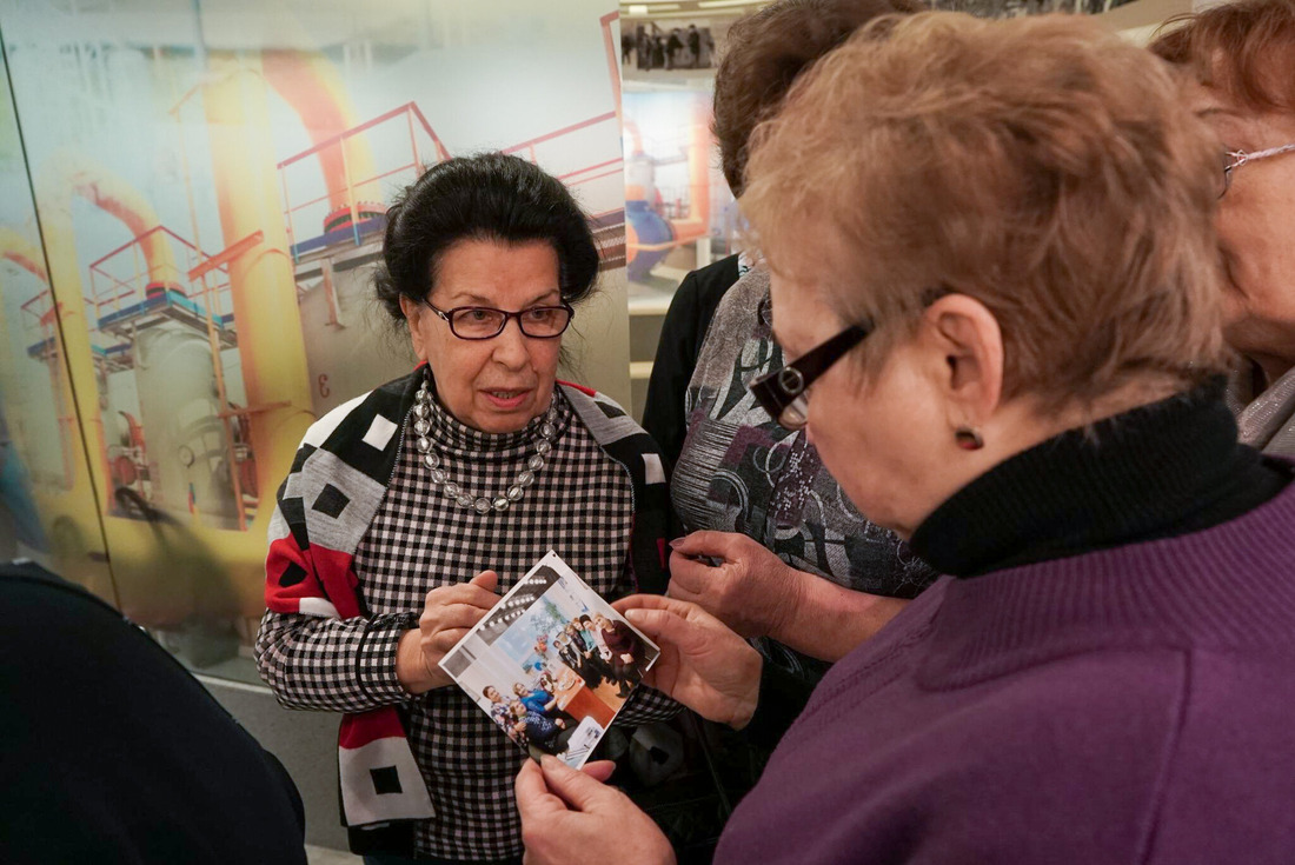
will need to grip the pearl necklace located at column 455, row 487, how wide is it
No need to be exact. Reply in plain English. That'd be about 12 cm.
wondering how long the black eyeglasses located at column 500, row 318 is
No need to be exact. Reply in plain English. It measures roughly 14 cm.
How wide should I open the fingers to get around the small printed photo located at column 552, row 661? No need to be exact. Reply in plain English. It measures about 15 cm.
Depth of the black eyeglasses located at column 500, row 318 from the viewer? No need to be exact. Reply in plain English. The black eyeglasses located at column 500, row 318 sits about 96 cm away.
